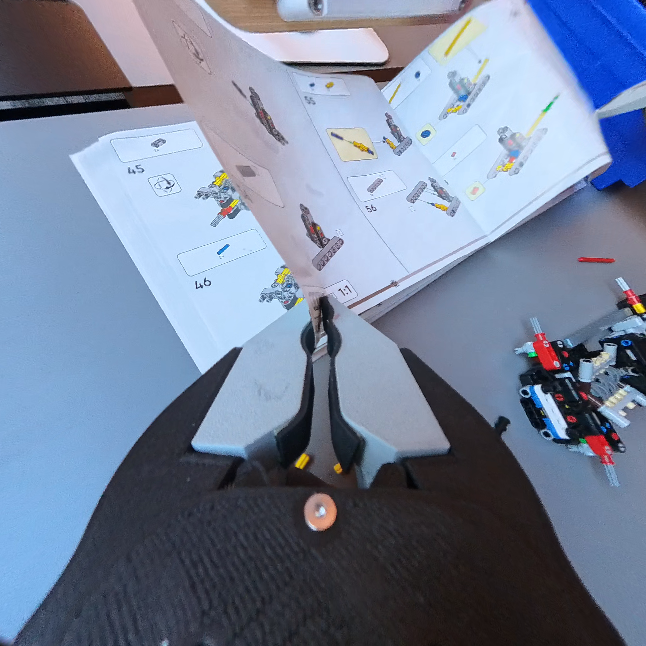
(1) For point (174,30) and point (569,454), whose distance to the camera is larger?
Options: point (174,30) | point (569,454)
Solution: point (569,454)
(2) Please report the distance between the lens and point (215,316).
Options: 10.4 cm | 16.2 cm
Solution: 16.2 cm
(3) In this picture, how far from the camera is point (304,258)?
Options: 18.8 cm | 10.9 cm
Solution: 18.8 cm
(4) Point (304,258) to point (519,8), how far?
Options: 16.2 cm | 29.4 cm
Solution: 29.4 cm
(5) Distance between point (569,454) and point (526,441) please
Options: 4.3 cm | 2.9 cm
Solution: 4.3 cm
